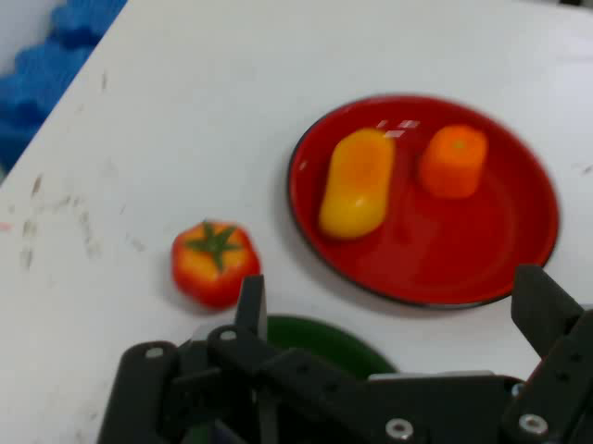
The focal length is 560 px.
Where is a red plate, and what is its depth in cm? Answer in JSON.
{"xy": [439, 252], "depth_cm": 51.0}
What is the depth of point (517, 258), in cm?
49.9
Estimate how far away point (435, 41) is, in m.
0.694
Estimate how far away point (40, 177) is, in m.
0.540
